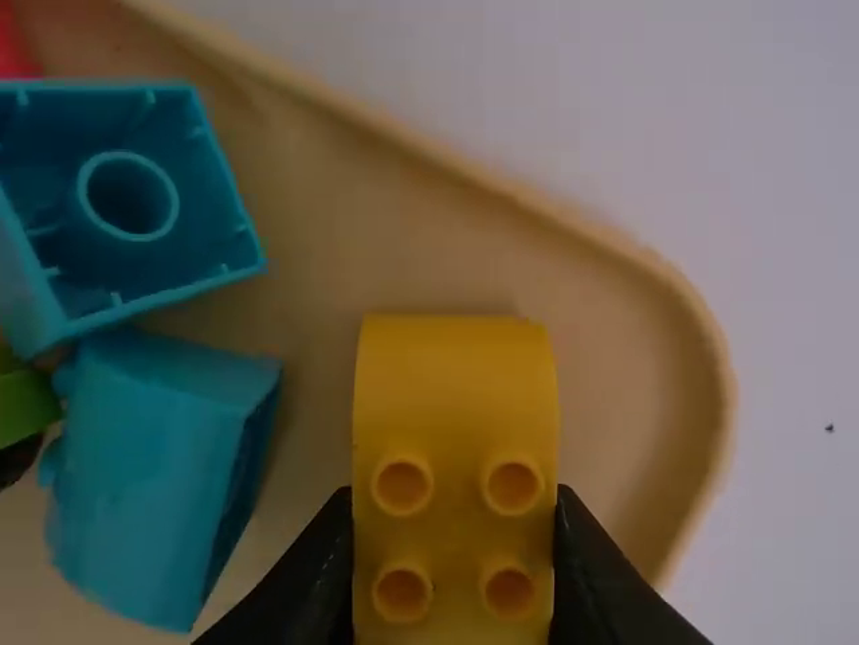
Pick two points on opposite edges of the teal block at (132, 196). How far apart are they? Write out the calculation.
True size ~ 3.5 cm
Edges: (132, 85), (132, 315)
Apparent size = 315 - 85 = 230 px
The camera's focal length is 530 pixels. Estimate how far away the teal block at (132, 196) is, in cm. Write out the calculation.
Distance = focal length * true size / apparent size = 530 * 3.5 / 230 = 8.1 cm
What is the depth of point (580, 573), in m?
0.064
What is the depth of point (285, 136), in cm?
9.3
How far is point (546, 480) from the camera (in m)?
0.079
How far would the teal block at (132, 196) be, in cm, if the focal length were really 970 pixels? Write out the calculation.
Distance = focal length * true size / apparent size = 970 * 3.5 / 230 = 14.8 cm
